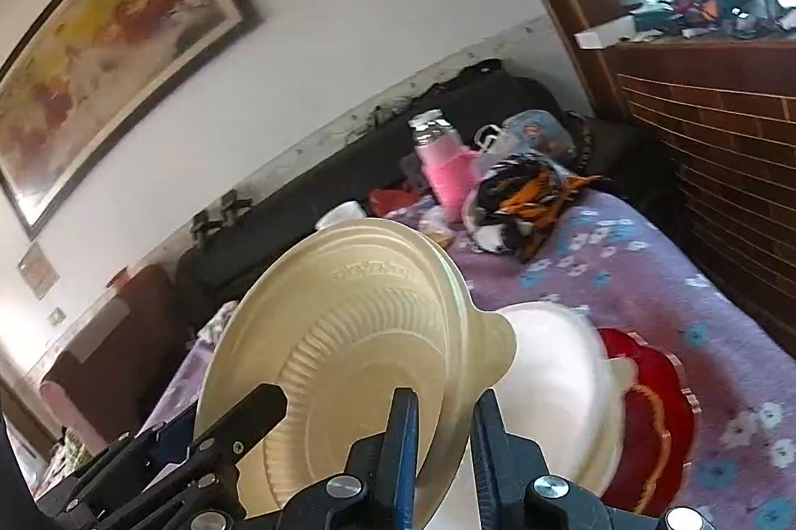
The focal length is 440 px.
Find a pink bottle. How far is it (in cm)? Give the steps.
Position in the image: (449, 164)
Endpoints: (425, 174), (473, 150)
Size in pixels = √((473 - 425)² + (174 - 150)²) = 54 px
Actual size ≈ 8.8 cm
Depth = focal length · actual size / size in pixels = 440 · 8.8 / 54 = 71.7 cm
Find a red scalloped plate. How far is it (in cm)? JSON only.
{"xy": [660, 426], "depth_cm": 24.1}
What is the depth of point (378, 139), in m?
1.745
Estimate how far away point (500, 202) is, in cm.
59.4
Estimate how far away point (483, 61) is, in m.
1.794
